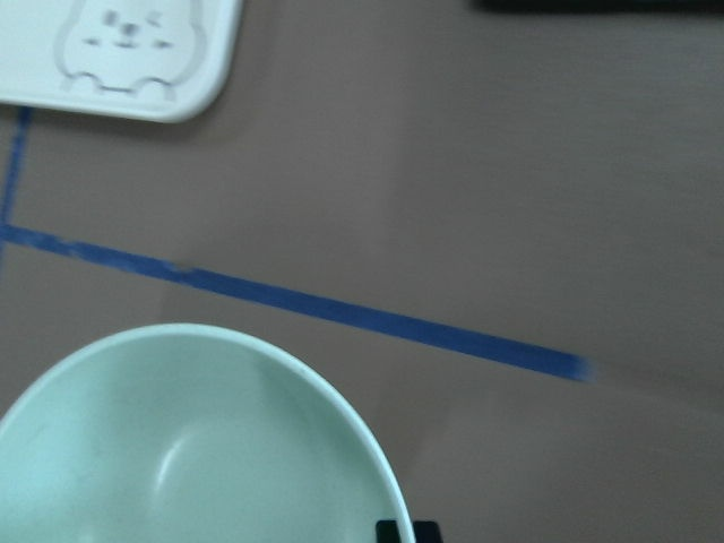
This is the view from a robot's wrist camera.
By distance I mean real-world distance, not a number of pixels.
Input: Tell me how far it is between the spot at pixel (x=227, y=95) and the spot at pixel (x=3, y=356).
Output: 0.197 meters
Input: In terms of depth, which comes first from the camera: the spot at pixel (x=227, y=95) or the spot at pixel (x=412, y=195)?
Output: The spot at pixel (x=412, y=195)
Input: Guess how far the spot at pixel (x=456, y=147) is from the lens.
Output: 0.229 meters
Input: How far away from the viewer does the spot at pixel (x=3, y=356) sit?
Output: 0.299 meters
Input: Please estimate how far the spot at pixel (x=456, y=492) lies from the spot at pixel (x=456, y=147).
Output: 0.145 meters
